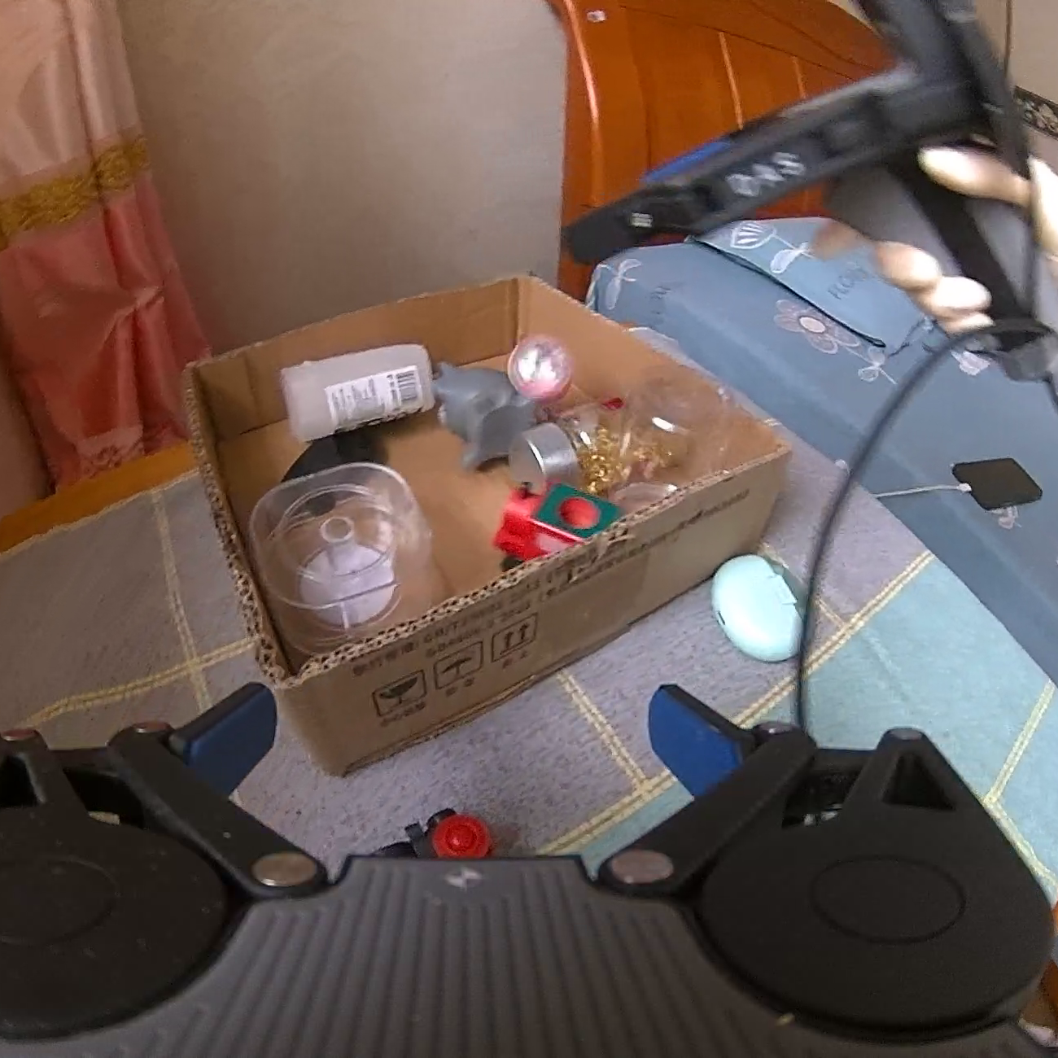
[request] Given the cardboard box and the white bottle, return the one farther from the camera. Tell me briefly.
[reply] It would be the white bottle.
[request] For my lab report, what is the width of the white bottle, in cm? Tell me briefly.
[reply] Best guess: 4.3 cm.
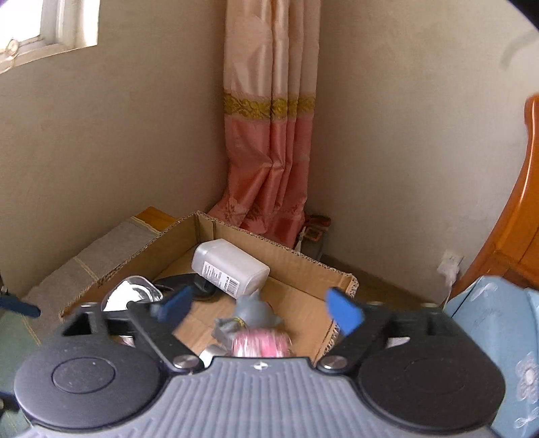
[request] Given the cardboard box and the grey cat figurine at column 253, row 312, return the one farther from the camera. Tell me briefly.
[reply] It would be the cardboard box.
